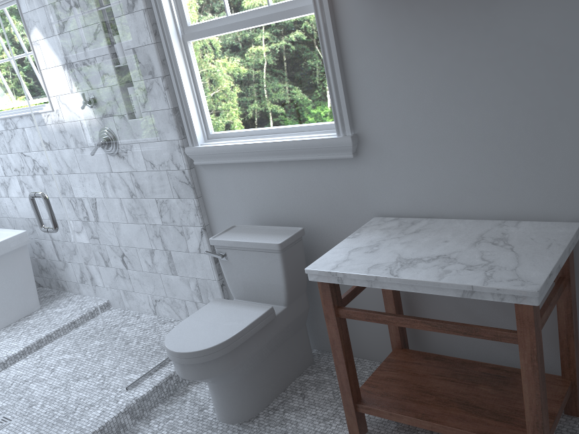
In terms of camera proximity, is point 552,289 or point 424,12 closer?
point 552,289

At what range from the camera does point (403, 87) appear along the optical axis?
7.52 ft

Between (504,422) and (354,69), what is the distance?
1433 millimetres

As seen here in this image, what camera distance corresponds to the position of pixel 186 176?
317cm

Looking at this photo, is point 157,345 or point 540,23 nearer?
point 540,23

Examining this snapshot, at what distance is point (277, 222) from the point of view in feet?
9.68

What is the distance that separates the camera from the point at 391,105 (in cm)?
235

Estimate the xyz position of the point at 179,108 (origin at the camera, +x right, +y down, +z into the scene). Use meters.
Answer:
(-0.56, -0.55, 3.03)

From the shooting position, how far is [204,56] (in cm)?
1470

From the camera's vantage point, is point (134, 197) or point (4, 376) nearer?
point (4, 376)

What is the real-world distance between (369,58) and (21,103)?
4821mm

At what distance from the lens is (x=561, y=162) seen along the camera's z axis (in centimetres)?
204

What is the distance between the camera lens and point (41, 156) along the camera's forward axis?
569cm

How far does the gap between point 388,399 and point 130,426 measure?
4.12ft

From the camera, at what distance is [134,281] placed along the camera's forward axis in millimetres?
5534

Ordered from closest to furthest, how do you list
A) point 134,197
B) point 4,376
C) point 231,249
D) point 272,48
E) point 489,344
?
point 489,344, point 231,249, point 4,376, point 134,197, point 272,48

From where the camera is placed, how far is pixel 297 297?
110 inches

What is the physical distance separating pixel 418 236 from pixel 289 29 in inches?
505

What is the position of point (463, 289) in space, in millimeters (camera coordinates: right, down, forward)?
(531, 221, 1811)

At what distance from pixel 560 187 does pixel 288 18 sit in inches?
50.8

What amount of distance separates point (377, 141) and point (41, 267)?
4.39 m

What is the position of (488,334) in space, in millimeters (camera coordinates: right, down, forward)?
(627, 371, 1862)

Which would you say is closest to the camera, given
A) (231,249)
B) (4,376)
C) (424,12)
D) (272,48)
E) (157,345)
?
(424,12)
